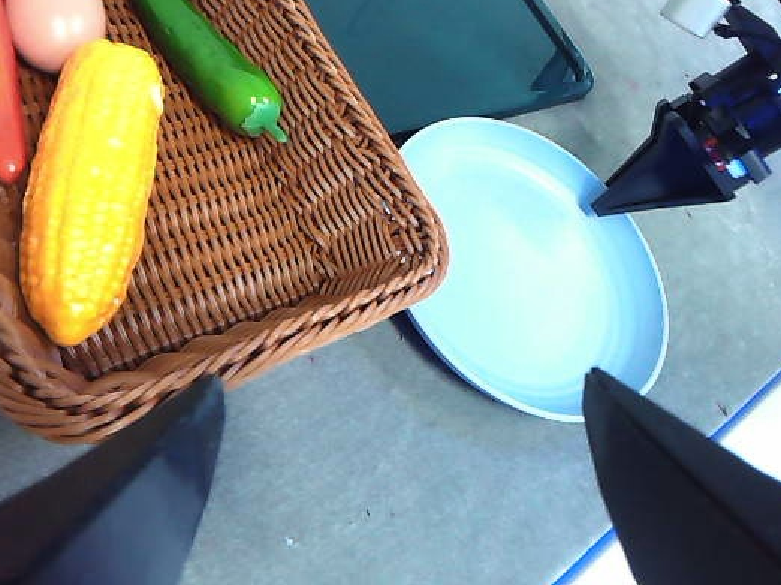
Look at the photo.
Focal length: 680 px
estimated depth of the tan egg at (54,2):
308 mm
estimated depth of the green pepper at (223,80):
339 mm
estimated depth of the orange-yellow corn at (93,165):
271 mm
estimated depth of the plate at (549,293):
422 mm
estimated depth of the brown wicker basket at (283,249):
345 mm
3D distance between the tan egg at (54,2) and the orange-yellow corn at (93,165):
92 mm
